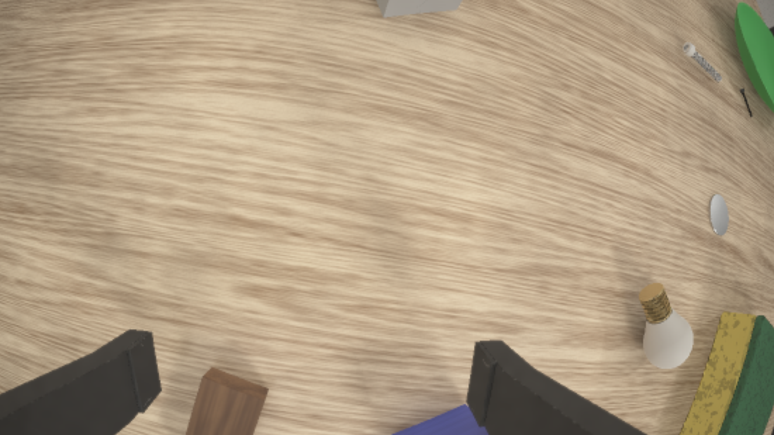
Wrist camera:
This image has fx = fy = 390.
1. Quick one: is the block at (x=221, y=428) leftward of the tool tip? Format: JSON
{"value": true}
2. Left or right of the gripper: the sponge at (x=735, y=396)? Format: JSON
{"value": "right"}
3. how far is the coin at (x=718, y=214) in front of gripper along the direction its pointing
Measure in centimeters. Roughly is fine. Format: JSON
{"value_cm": 6}
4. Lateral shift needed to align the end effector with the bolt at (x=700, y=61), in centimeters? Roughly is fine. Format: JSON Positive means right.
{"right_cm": 24}
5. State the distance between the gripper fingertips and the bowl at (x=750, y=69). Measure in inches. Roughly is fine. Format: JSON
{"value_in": 15}
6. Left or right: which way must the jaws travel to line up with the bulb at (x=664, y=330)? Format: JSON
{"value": "right"}
